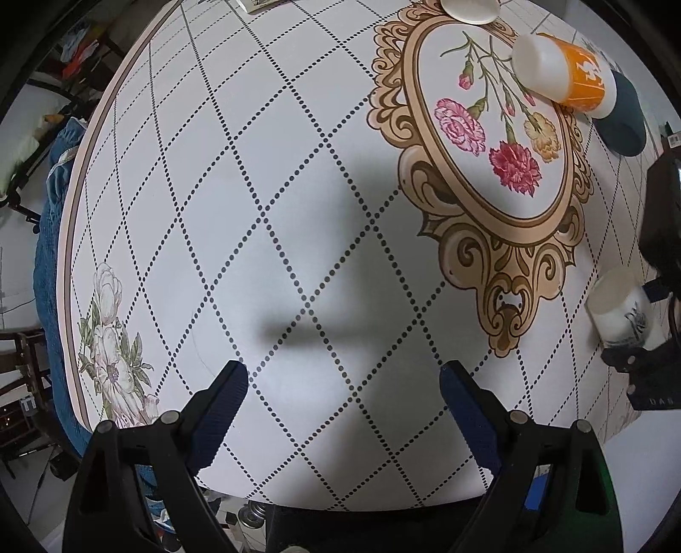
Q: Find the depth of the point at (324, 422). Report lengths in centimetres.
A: 17.6 centimetres
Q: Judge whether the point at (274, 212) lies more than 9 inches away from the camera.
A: No
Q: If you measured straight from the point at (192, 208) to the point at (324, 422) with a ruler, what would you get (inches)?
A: 7.5 inches
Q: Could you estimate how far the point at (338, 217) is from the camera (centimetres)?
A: 16.8 centimetres
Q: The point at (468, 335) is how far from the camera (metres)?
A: 0.170 metres
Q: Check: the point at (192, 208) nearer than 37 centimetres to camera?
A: Yes
